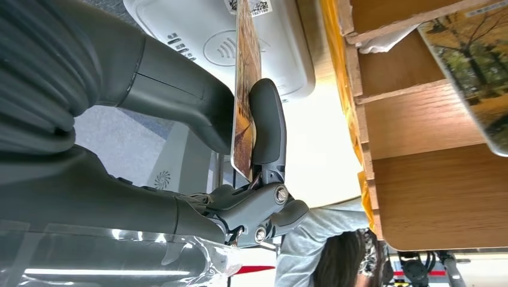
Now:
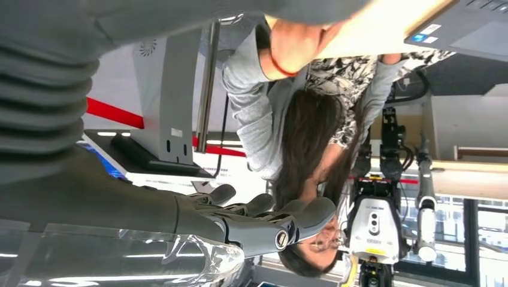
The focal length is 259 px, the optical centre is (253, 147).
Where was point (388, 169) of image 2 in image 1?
[412, 273]
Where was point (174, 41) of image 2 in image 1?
[187, 174]
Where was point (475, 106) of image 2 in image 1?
hidden
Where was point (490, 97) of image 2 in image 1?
hidden
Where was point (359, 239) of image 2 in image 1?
out of view
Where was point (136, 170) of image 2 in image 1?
out of view
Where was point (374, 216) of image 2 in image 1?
out of view
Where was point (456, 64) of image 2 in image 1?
hidden
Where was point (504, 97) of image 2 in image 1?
hidden
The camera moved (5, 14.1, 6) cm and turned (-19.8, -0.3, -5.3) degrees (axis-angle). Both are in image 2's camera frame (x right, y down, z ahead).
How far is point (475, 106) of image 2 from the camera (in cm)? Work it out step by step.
Match in image 1: hidden, so can't triangulate
Depth by eye ≈ 261.0 cm
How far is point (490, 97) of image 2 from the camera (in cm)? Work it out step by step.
Match in image 1: hidden, so can't triangulate
Depth by eye ≈ 257.8 cm
